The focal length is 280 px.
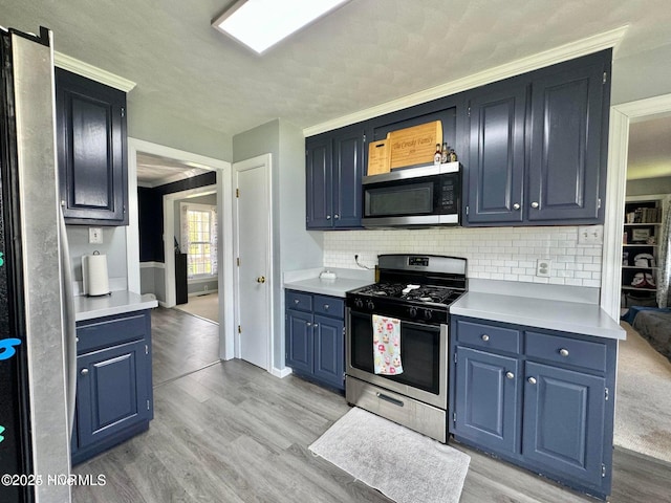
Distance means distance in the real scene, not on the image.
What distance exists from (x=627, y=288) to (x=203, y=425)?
23.1 feet

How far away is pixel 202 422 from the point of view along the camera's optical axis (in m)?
2.09

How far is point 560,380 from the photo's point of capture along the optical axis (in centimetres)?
151

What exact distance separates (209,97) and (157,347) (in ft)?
9.71

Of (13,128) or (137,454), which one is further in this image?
(137,454)

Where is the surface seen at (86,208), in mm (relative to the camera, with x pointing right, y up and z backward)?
(-1636, 286, -1863)

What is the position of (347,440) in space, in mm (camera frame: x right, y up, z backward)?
(81, -1266, -1897)

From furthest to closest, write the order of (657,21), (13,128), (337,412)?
(337,412) → (657,21) → (13,128)

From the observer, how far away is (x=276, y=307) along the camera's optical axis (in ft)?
9.11

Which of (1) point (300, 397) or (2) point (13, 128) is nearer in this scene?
(2) point (13, 128)

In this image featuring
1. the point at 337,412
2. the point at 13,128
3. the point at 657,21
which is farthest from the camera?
the point at 337,412

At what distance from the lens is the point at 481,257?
2.26 meters

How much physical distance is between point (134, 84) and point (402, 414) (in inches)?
121

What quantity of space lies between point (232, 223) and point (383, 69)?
209cm

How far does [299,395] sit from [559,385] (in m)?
1.85

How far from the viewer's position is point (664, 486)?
1541 mm

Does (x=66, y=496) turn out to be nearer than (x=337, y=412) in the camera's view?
Yes

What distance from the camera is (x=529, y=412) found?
159 centimetres

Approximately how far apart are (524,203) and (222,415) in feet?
8.63

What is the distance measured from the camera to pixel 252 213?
2.91 m

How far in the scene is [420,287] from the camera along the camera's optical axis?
240 cm

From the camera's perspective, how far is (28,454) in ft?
2.32

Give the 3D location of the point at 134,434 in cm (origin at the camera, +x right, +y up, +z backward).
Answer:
(-136, -124, -193)
